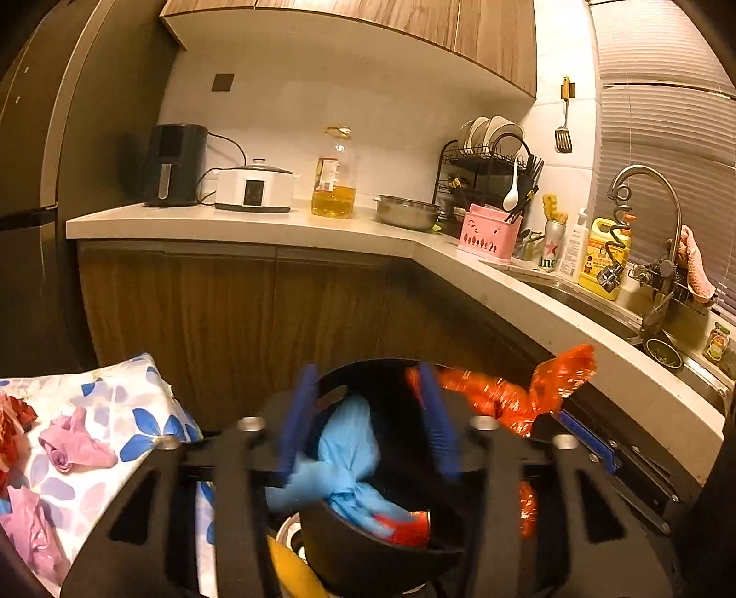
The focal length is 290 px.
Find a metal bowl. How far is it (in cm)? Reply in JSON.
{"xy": [402, 212], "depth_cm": 103.8}
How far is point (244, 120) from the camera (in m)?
0.924
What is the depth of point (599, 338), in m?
0.246
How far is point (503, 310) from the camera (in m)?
0.402
